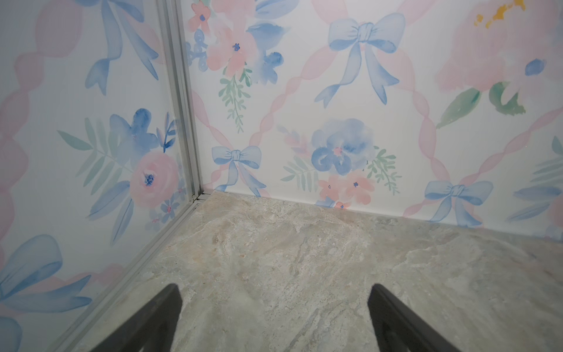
(1) Estimate the distance from the camera to the spot at (x=256, y=311). (in centimetres) Reply in plain English.
Solution: The spot at (x=256, y=311) lies at roughly 28.6 cm from the camera.
(2) Estimate the distance from the camera to the spot at (x=72, y=30). (in centimetres) Reply in plain English.
Solution: The spot at (x=72, y=30) lies at roughly 26.7 cm from the camera.
(3) Estimate the distance from the camera to the spot at (x=56, y=275). (in centimetres) Reply in plain English.
Solution: The spot at (x=56, y=275) lies at roughly 27.7 cm from the camera.
